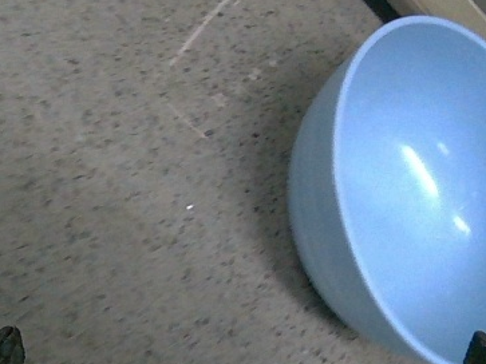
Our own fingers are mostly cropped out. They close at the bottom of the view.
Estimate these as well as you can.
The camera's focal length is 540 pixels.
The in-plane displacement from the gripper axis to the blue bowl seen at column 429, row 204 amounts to 10.6 centimetres to the right and 4.2 centimetres down.
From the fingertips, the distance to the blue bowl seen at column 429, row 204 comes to 19.3 centimetres.
